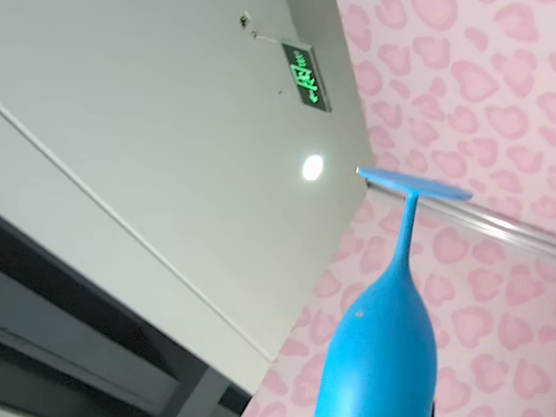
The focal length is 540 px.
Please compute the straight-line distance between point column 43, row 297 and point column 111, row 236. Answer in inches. ~26.0in
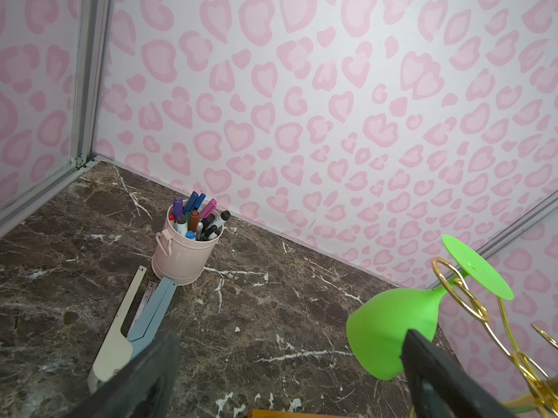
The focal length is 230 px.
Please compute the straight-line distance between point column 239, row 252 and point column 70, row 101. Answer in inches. ~17.3in
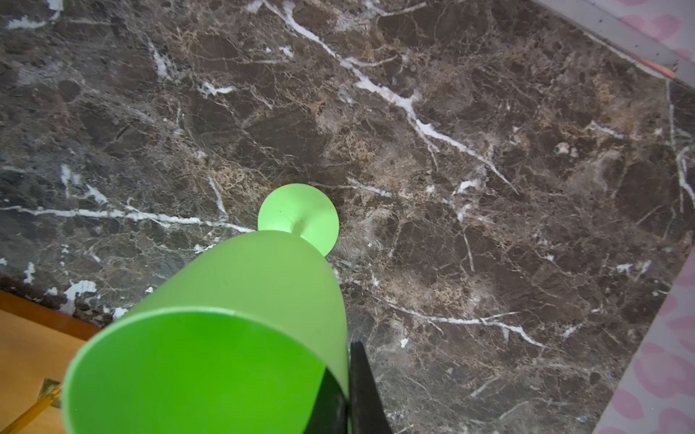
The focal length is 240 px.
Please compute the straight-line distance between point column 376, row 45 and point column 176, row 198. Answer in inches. ~8.9in
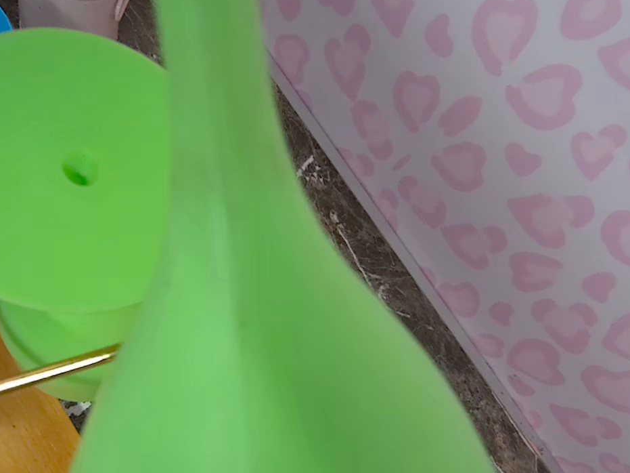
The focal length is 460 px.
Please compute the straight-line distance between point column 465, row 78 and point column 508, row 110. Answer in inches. ~2.1in
